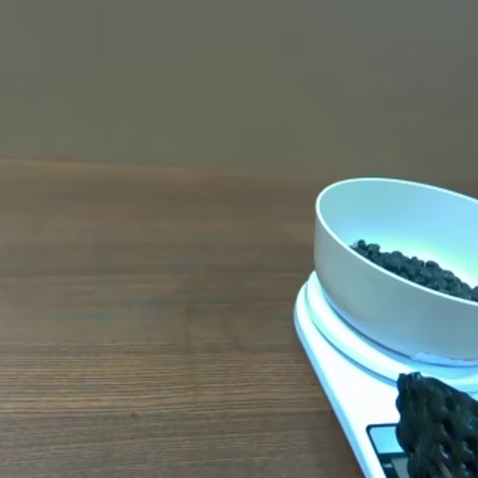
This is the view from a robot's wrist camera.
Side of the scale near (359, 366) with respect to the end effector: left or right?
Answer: right
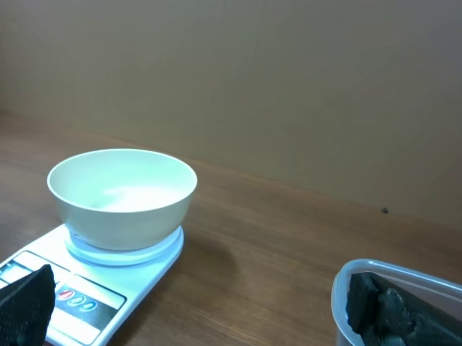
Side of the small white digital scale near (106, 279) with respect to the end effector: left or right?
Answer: left
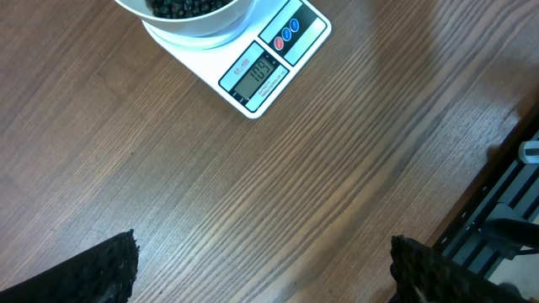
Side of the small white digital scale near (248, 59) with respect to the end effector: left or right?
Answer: left
